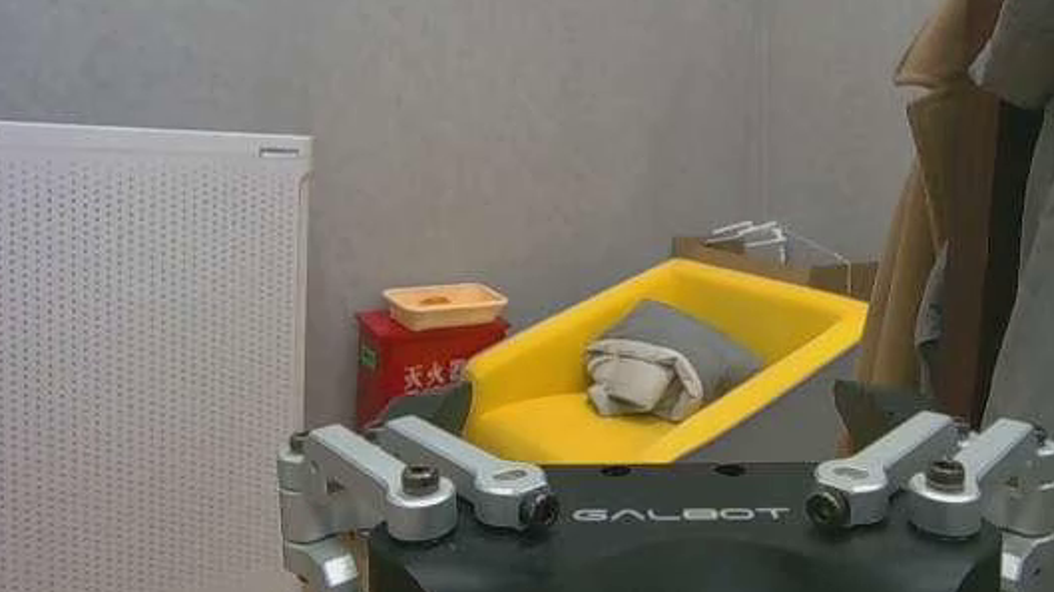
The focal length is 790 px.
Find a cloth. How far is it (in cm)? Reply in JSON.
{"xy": [662, 363], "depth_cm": 189.1}
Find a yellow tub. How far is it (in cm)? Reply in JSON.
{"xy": [528, 413], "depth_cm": 193.2}
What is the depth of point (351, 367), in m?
2.077
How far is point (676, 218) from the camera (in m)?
2.698
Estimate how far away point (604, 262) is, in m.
2.540
